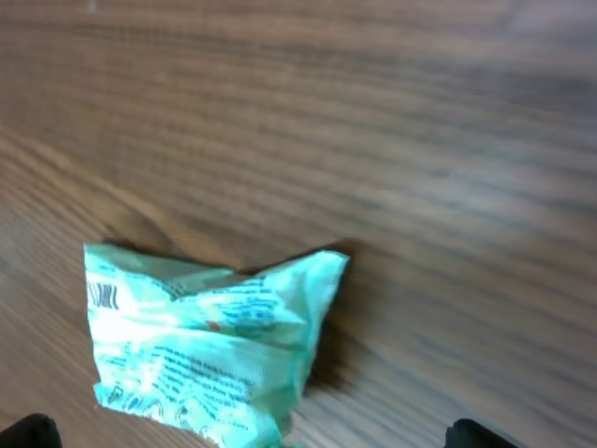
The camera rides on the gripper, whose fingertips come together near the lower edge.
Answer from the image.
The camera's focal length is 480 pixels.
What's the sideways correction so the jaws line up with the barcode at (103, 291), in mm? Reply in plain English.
Laterally, the barcode at (103, 291) lies away from the gripper tips by 62 millimetres to the left.
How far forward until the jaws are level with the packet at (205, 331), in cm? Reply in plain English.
Moving straight along its axis, the tool tip reaches the level of the packet at (205, 331) after 7.0 centimetres.
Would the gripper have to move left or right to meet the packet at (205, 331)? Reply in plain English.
In the photo, the packet at (205, 331) is found to the left of the gripper.
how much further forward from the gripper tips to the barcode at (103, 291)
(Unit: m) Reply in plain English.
Measured along the approach axis, the fingertips are short of the barcode at (103, 291) by 0.099 metres.
